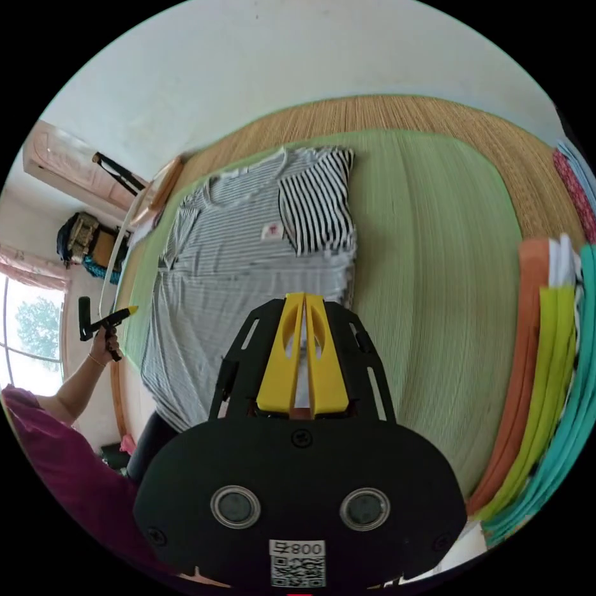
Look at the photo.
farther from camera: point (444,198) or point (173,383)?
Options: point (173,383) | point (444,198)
point (173,383)
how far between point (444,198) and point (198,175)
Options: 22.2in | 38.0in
38.0in
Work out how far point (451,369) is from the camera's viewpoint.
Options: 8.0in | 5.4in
8.0in
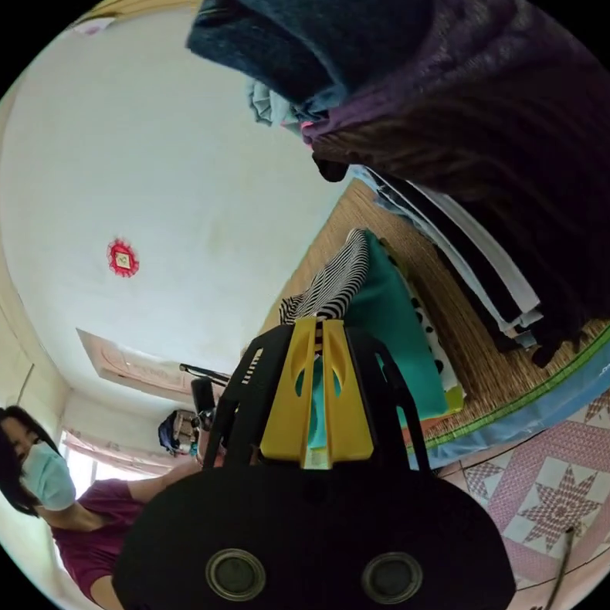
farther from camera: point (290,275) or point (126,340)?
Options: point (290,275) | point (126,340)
point (126,340)
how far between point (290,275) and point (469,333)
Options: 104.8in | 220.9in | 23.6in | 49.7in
49.7in
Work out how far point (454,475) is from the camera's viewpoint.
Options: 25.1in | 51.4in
25.1in
